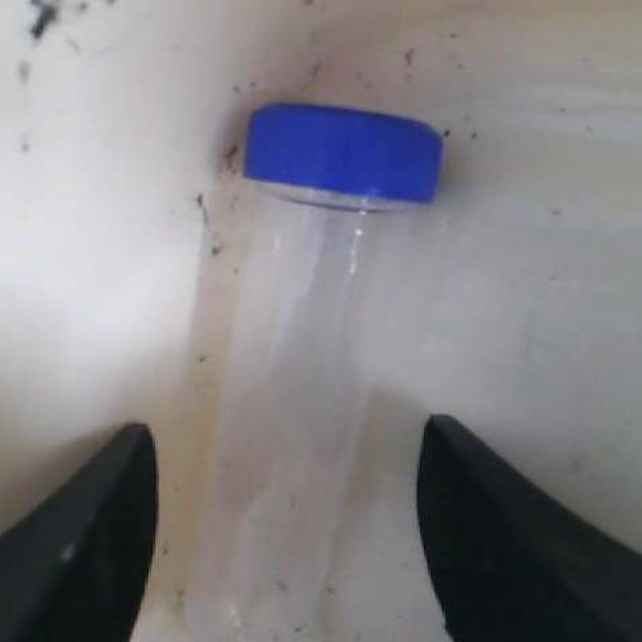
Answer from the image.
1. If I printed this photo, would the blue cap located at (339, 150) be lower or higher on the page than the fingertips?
Higher
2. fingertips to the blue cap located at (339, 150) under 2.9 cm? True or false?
False
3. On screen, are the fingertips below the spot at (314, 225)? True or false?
True
